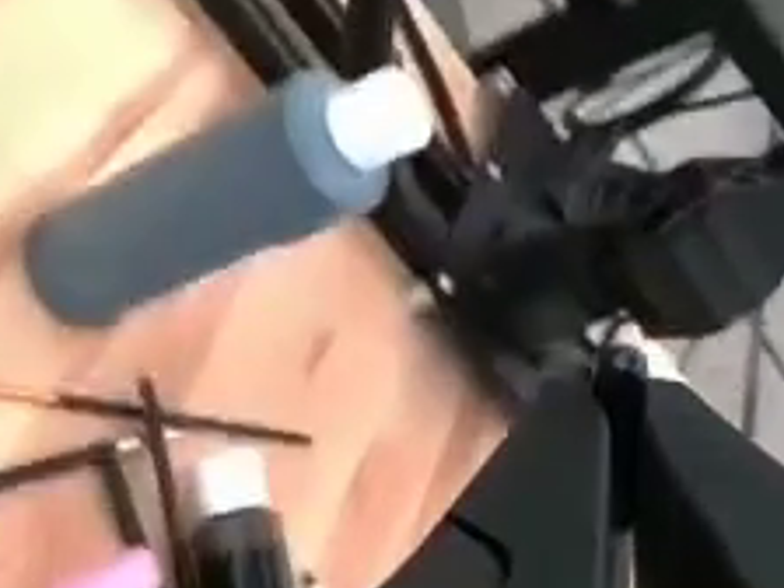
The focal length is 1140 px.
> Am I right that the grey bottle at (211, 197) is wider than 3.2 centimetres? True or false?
True
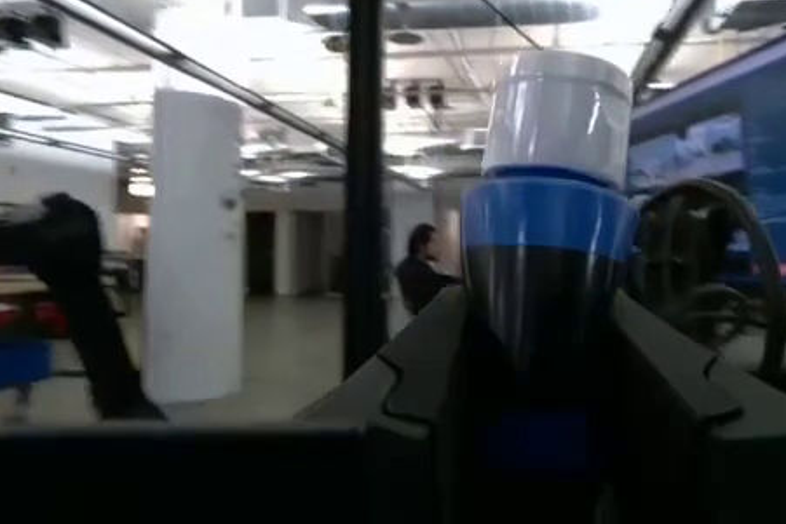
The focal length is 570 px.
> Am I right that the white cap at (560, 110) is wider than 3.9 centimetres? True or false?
False
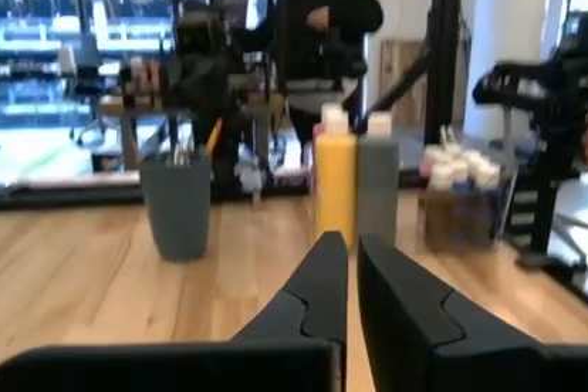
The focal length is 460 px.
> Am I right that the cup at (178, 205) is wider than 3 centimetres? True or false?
True
